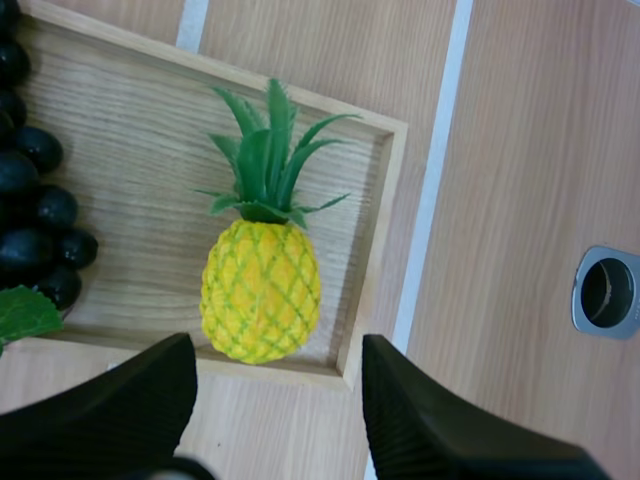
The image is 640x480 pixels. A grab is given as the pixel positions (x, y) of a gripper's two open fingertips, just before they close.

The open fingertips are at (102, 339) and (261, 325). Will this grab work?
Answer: No

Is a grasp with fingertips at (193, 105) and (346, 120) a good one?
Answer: No

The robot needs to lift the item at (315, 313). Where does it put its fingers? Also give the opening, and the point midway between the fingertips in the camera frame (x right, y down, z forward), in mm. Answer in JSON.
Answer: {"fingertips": [[192, 217], [324, 225]], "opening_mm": 65, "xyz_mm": [-30, -11, 190]}

